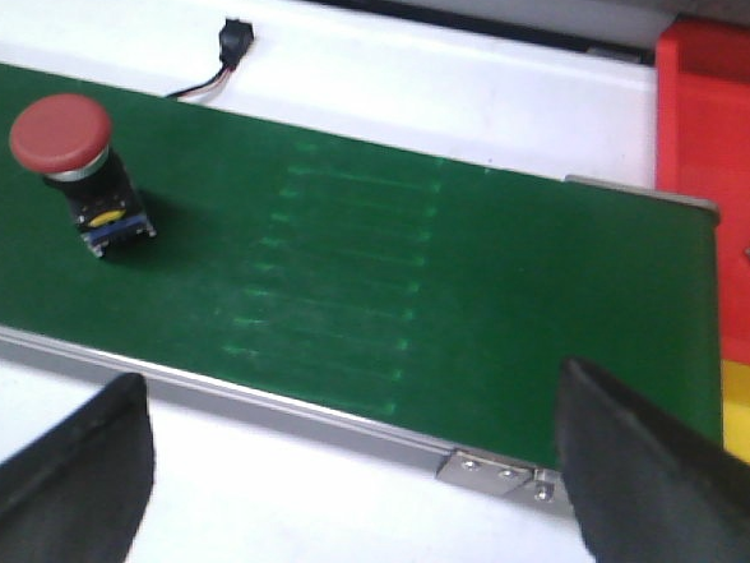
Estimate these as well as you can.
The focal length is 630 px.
[request] Measure how far the red tray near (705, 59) is from the gripper's fingertips. [cm] Format: JSON
[reply] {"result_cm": 44.0}
[request] Up-down offset from the TCP line to the red button, per the wrist camera in cm? Format: JSON Count down as positive.
[reply] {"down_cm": -2.5}
[request] The small black connector near (236, 36) vs the green conveyor belt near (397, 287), closer to tool tip? Format: JSON
[reply] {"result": "green conveyor belt"}
[request] Could you tell me how far to the left or right the red button is from the fingers in cm? Format: JSON Count right as positive.
[reply] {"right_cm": -11.5}
[request] Determine the axial distance between the fingertips and the red button. [cm] Format: JSON
[reply] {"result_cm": 14.9}
